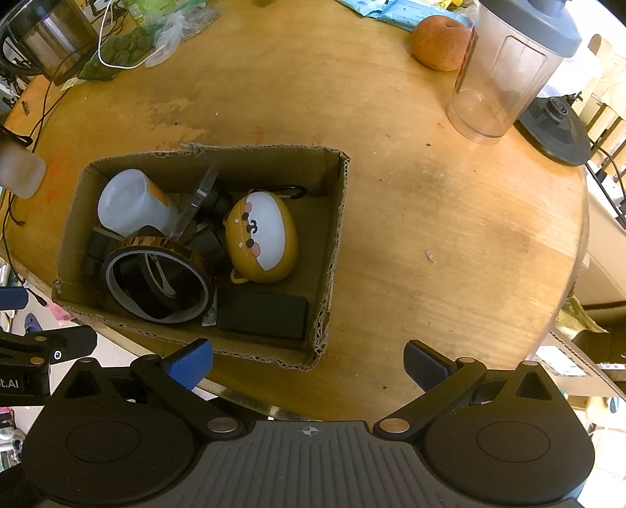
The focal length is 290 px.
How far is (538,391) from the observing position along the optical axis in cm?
6.5

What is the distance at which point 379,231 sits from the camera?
24.3 cm

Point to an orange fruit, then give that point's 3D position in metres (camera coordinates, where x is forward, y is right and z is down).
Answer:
[439,44], at (0.236, 0.150, -0.261)

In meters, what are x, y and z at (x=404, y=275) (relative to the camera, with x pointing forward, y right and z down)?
(0.233, 0.079, 0.003)

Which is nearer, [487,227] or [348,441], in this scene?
[348,441]

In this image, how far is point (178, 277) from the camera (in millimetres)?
193

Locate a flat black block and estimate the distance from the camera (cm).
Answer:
[261, 314], 21.9 cm

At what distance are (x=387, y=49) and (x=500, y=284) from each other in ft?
1.045

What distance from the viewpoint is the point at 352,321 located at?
22.9 cm

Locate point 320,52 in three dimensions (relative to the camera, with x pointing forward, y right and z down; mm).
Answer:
(297, 15, -279)

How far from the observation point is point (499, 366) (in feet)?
0.689

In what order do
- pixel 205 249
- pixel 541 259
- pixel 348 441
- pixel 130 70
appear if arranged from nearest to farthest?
1. pixel 348 441
2. pixel 205 249
3. pixel 541 259
4. pixel 130 70

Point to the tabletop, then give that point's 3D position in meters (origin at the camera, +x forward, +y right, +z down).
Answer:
(450, 235), at (0.237, 0.125, -0.032)

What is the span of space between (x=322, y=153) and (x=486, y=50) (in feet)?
0.563

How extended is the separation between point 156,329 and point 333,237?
14.4cm

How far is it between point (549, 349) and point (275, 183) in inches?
11.86

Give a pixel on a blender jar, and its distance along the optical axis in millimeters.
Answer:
(505, 74), 158 millimeters

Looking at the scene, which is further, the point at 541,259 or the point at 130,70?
the point at 130,70

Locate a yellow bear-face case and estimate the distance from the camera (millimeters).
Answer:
[261,242], 198 millimeters

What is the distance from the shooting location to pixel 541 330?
212 mm

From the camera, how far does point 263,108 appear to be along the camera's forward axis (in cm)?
28.1

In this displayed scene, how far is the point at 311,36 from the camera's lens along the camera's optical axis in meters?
0.308
